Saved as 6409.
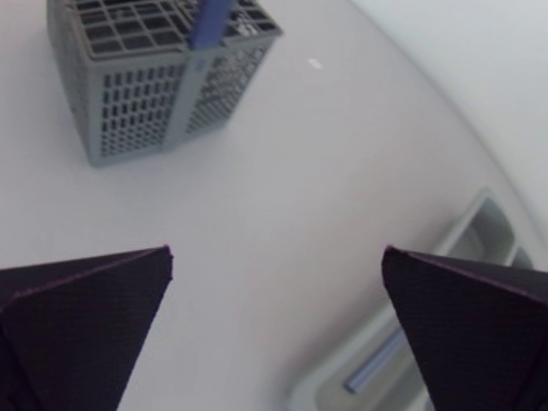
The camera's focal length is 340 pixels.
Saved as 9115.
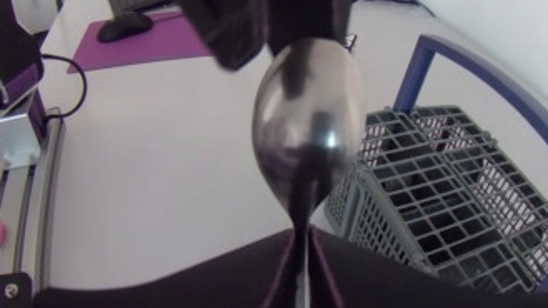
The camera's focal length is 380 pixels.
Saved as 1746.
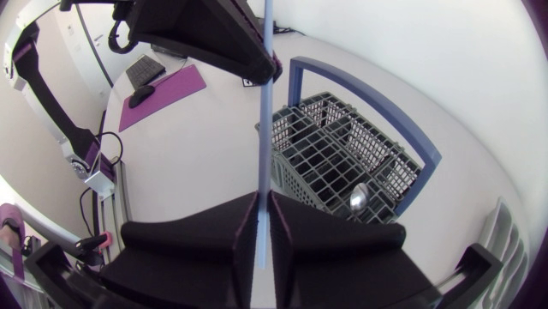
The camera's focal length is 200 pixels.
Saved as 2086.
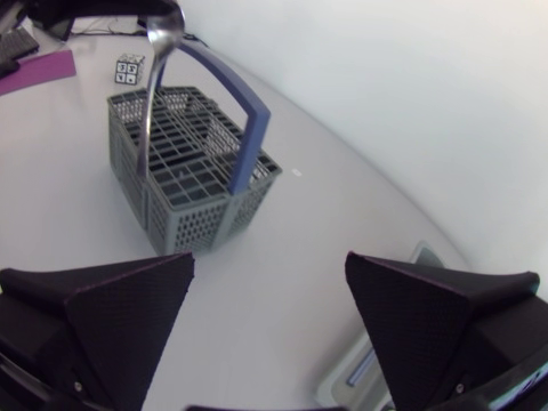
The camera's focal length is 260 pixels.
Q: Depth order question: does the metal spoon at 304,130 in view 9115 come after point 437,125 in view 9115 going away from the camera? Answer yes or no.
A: No
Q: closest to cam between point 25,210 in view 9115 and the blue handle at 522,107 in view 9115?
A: The blue handle at 522,107 in view 9115 is the nearer one.
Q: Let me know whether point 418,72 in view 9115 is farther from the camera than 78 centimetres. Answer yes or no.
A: No
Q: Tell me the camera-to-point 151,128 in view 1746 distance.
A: Maybe 51 centimetres.
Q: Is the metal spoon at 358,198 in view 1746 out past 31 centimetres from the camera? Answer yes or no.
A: No
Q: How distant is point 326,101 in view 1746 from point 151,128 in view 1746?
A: ~49 centimetres
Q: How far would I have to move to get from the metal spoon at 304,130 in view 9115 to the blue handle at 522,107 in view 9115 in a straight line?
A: I get 19 centimetres.
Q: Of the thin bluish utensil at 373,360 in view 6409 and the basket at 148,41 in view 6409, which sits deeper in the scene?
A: The thin bluish utensil sits farther back.
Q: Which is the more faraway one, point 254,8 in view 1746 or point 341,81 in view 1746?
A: Looks like point 254,8 in view 1746.
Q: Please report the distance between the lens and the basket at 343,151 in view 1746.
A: Around 23 centimetres.
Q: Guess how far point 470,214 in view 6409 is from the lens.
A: Somewhere near 34 centimetres.
